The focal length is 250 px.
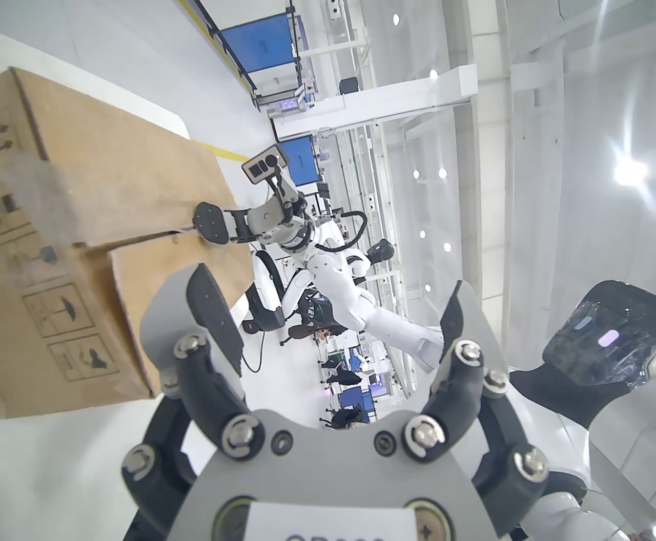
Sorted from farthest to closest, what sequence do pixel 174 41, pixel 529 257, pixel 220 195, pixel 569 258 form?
pixel 529 257 > pixel 569 258 > pixel 174 41 > pixel 220 195

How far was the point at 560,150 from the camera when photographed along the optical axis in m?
5.240

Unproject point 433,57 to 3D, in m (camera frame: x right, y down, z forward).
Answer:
(2.592, -5.624, 6.123)

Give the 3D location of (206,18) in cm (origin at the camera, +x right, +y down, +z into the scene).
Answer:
(-145.9, -284.8, 253.4)

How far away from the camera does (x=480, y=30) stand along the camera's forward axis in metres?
5.189

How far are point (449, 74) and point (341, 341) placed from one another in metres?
7.085

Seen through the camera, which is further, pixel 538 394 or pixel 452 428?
pixel 538 394

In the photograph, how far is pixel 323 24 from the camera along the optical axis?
543.5 cm

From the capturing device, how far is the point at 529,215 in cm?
628.5

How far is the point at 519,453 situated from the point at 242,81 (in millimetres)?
5380

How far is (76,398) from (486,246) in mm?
8205

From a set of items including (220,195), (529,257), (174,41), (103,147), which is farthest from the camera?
(529,257)

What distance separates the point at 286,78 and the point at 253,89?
66.3 cm

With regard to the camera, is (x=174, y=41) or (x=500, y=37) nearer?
(x=174, y=41)

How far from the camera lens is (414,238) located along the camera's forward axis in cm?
803.9

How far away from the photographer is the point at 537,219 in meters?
6.095

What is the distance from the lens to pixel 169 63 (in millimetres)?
1777

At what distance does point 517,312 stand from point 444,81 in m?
6.577

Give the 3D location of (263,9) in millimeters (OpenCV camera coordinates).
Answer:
(-842, -3043, 2636)

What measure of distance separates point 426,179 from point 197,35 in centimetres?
654.8

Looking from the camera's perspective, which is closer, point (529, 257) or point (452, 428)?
point (452, 428)

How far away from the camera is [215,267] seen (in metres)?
0.313

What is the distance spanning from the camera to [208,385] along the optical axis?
0.070 m
